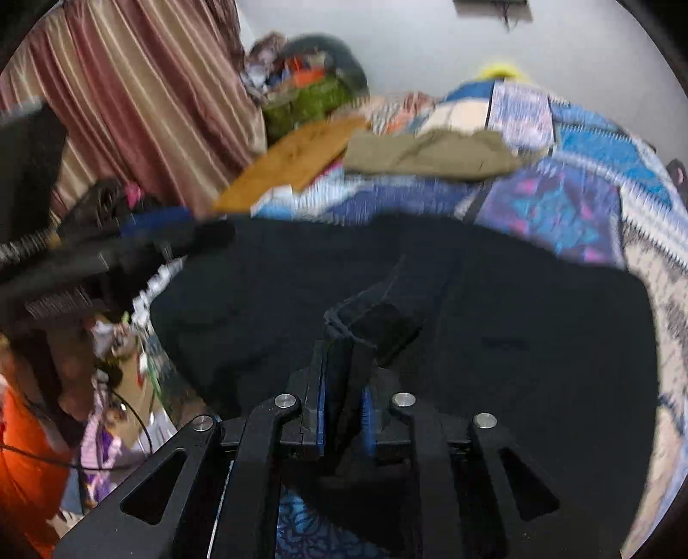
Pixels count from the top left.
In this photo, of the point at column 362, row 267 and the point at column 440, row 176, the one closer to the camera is the point at column 362, row 267.
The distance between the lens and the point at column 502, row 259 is 15.8 centimetres.
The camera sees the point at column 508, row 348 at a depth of 11.8 centimetres.
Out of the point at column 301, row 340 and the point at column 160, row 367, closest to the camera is the point at column 301, row 340.
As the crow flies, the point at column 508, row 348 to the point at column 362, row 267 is 12.9 centimetres.
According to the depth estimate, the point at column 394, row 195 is 35.9 centimetres from the camera.
